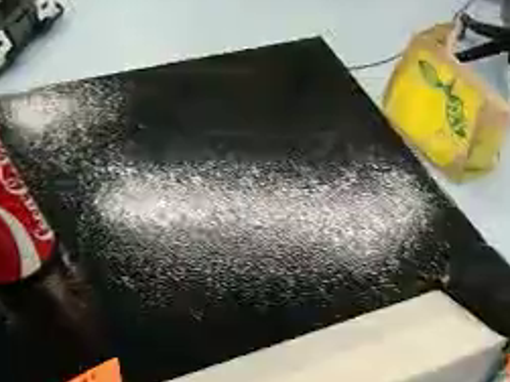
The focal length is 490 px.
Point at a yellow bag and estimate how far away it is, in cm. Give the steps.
Pixel: (450, 116)
Endpoints: (404, 51), (489, 167)
Size in the image = √((489 − 404)² + (167 − 51)²) = 144 px
Actual size ≈ 47.9 cm
Distance = focal length × actual size ÷ size in the image = 490 × 47.9 ÷ 144 = 163.0 cm
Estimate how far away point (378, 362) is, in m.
0.292
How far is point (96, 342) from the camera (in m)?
0.297
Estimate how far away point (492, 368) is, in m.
0.338
